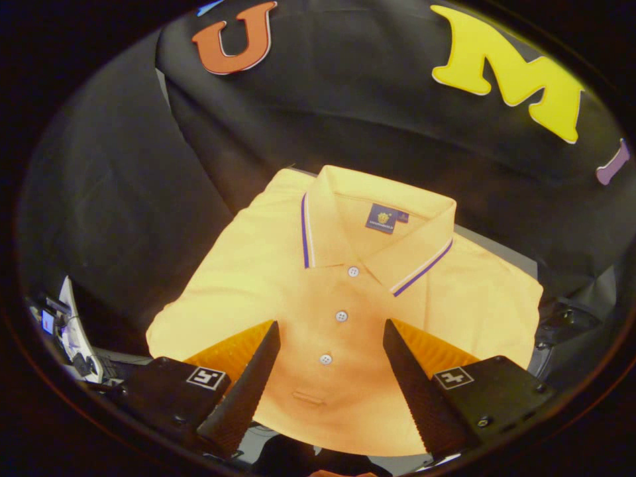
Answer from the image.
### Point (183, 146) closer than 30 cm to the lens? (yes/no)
no

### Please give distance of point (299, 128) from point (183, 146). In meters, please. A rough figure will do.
0.46 m

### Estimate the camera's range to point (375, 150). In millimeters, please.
508 mm

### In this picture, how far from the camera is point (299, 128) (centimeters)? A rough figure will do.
54 cm

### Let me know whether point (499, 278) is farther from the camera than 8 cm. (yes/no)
yes

